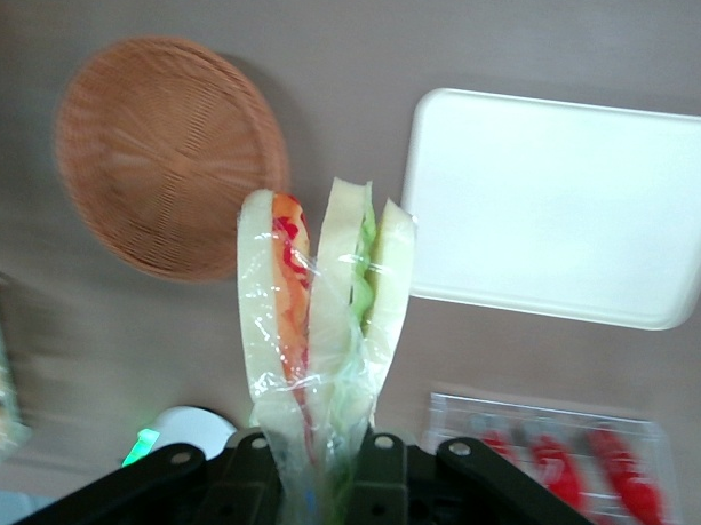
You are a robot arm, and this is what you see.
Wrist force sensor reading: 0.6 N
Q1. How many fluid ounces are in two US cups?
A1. 16 fluid ounces

Q2. I'd like the distance from the camera to the wrapped sandwich near (321, 292). Answer in centimeters. Number only.
A2. 13.8

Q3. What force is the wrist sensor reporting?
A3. The wrist sensor is reporting 0.6 N.

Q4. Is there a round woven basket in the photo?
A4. Yes, there is.

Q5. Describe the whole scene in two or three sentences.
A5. A black gripper is at the bottom of the view, with a sandwich in clear wrapping in front of it. Behind it, on a grey surface, are a round brown woven basket, a white rectangular tray and a clear package of red items. A white rounded object with a bright green patch is partly hidden behind the gripper.

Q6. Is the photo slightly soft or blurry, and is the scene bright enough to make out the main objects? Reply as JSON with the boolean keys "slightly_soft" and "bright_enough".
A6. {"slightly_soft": true, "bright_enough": true}

